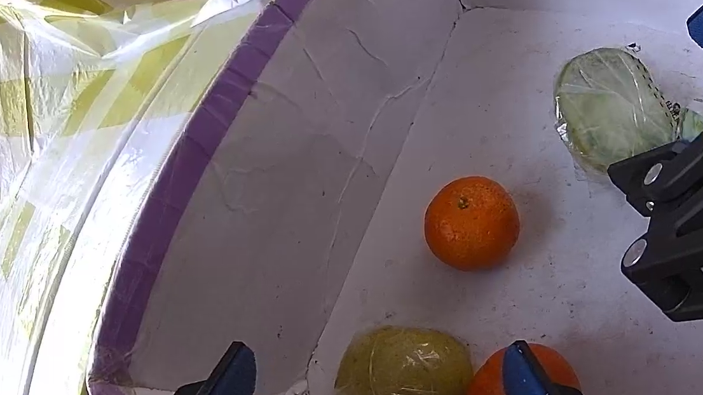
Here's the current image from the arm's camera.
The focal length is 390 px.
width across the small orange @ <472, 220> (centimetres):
4.0
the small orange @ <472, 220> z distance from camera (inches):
6.0
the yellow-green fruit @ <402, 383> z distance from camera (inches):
5.4
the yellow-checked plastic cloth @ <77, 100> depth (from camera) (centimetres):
22.4
